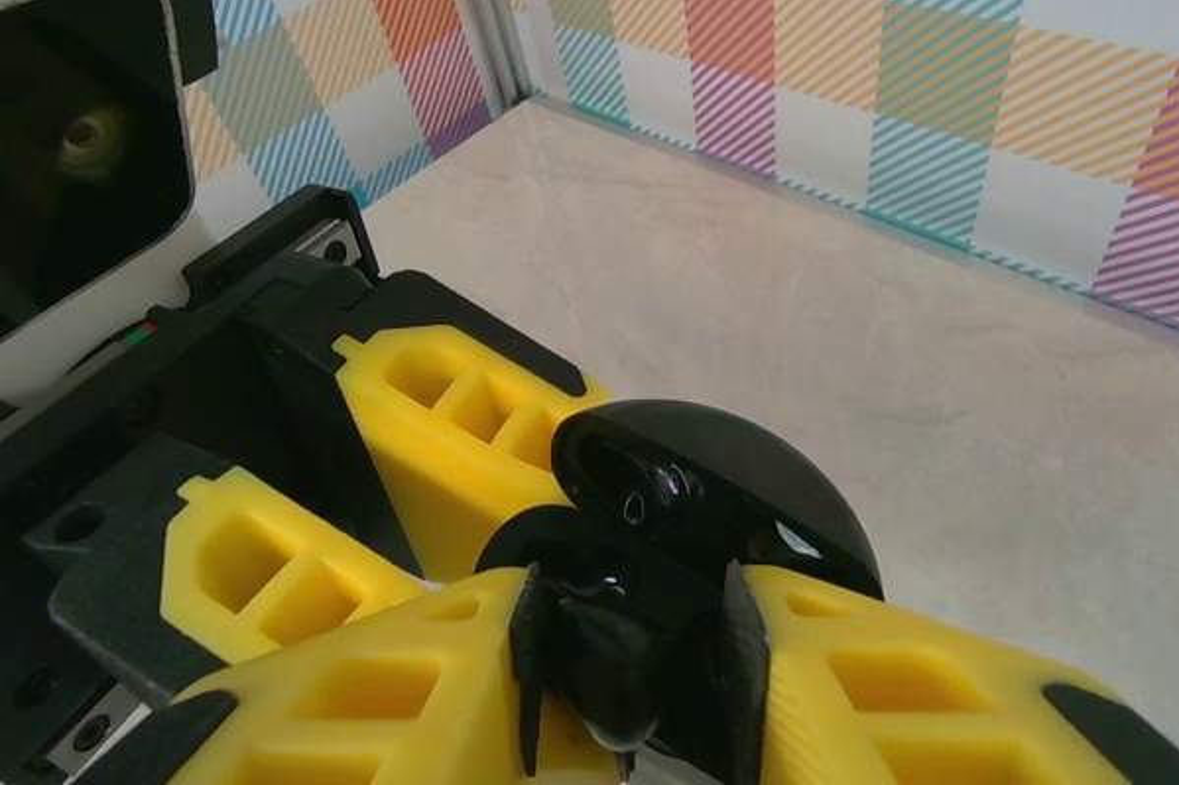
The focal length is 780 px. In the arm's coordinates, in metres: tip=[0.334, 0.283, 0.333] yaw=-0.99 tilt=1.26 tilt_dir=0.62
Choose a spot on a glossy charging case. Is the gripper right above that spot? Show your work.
Glossy charging case: pixel (707, 488)
Going straight down, the gripper lands at: (632, 607)
Offset right in the picture ≈ 0.010 m
Offset up in the picture ≈ 0.012 m
Picture right, in the arm's axes = (cos(yaw), sin(yaw)) = (cos(-0.99), sin(-0.99)) = (0.549, -0.836)
Picture up, in the arm's axes = (-sin(yaw), cos(yaw)) = (0.836, 0.549)
Move = offset right × picture right + offset up × picture up = 0.010 × (0.549, -0.836) + 0.012 × (0.836, 0.549) = (0.016, -0.002) m
New position = tip + move = (0.334, 0.283) + (0.016, -0.002) = (0.350, 0.281) m
Distance to move = √(0.016² + (-0.002)²) = 0.016 m
Lined up (within 0.02 m)? 0.016 < 0.02, so yes
